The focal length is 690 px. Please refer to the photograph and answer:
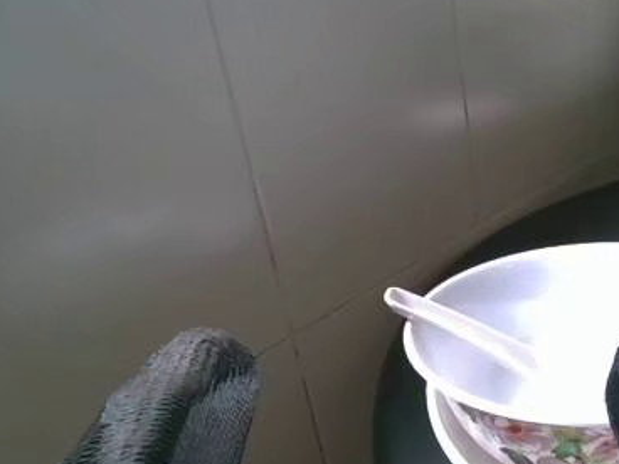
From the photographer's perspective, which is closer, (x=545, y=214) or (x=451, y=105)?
(x=451, y=105)

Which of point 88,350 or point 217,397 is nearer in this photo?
point 217,397

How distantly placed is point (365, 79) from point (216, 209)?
0.434 ft

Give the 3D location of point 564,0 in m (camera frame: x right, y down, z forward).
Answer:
(0.218, -0.198, 0.579)

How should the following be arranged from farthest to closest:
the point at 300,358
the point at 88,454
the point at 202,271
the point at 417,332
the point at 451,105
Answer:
the point at 451,105 → the point at 300,358 → the point at 202,271 → the point at 417,332 → the point at 88,454

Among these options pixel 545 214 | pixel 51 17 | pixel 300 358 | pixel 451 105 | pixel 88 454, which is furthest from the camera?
pixel 545 214

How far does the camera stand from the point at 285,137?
0.384 meters

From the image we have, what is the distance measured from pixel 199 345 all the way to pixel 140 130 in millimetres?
254

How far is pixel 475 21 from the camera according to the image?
0.494 metres

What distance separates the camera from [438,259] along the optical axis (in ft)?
1.619

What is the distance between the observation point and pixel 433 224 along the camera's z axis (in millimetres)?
485

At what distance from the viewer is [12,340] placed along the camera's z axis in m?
0.293

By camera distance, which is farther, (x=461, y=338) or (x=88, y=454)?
(x=461, y=338)

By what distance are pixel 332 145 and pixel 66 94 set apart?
0.156 meters

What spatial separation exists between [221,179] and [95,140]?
0.067 m

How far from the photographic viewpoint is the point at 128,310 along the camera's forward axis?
0.330 m

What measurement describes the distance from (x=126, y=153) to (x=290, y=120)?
0.323 feet

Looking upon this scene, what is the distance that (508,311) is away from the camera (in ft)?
0.973

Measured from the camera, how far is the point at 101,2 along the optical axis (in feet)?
1.015

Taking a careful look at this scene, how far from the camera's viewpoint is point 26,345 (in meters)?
0.297

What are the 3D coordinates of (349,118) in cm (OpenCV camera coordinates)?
(2.4, -6.7, 41.6)

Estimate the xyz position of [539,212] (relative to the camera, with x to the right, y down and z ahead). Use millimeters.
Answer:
(194, -17, 564)

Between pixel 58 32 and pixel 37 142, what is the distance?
4.5 centimetres
